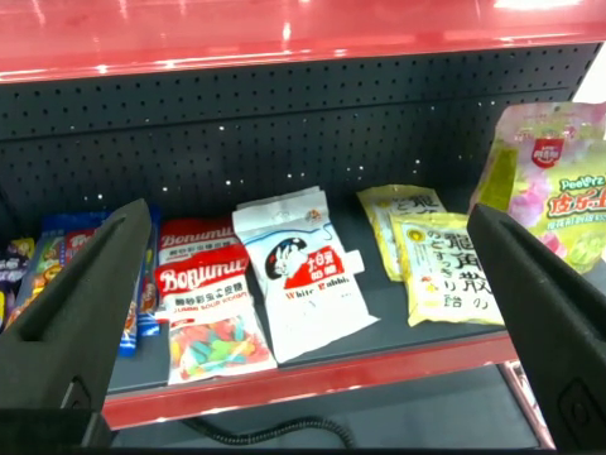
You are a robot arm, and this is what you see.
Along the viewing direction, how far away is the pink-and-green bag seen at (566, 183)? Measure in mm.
Approximately 533 mm.
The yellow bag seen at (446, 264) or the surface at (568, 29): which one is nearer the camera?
The surface at (568, 29), I think.
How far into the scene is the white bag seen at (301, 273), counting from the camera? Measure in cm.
The camera is 55.7 cm from the white bag seen at (301, 273).
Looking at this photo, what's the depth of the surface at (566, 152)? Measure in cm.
I'd say 53.0 cm.
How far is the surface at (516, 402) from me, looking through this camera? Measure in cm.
Close to 89.1 cm.
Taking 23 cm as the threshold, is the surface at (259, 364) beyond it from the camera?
yes
